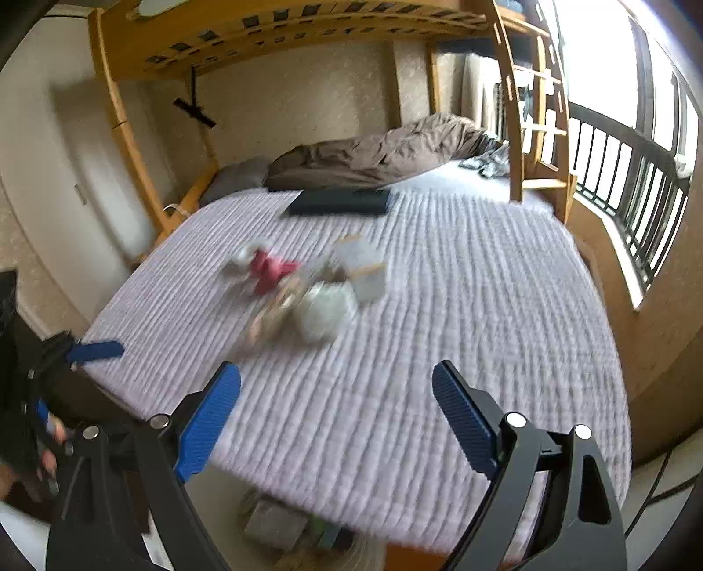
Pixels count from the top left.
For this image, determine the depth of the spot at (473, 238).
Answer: Roughly 27.8 cm.
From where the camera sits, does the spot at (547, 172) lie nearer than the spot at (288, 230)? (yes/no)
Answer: No.
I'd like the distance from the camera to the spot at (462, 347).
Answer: About 18.7 cm.
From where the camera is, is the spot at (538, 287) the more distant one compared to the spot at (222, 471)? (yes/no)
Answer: Yes.
